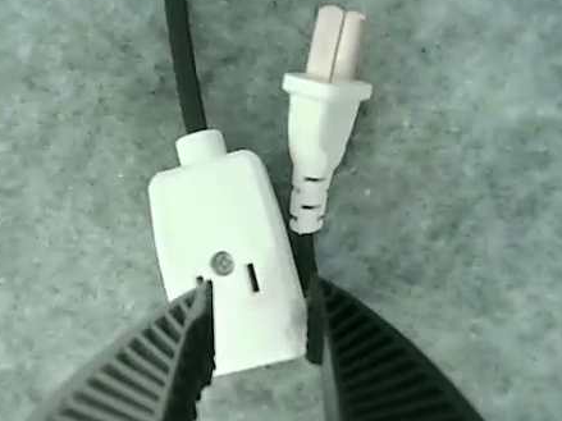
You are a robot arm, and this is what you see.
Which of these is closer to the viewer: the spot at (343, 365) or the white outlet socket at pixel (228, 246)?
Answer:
the spot at (343, 365)
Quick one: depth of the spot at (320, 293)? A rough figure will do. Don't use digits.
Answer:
five inches
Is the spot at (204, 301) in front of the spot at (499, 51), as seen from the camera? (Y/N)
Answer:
Y
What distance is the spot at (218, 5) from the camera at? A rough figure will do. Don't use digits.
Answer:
six inches
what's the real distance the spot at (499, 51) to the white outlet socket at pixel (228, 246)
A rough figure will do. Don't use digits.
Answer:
three inches
